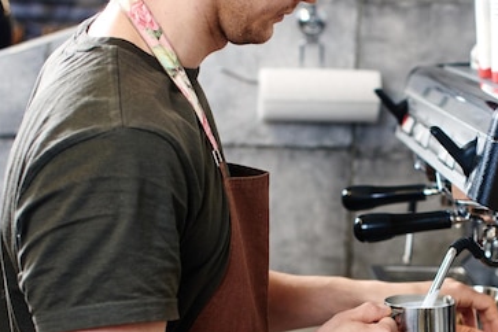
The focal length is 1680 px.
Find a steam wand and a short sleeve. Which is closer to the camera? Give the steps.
Steam wand: at (449, 264), depth ≈ 202.8 cm
Short sleeve: at (103, 233), depth ≈ 169.5 cm
Depths: 169.5 < 202.8
Closer: short sleeve
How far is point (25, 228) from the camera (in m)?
1.71
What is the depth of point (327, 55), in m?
3.16
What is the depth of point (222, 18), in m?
1.90
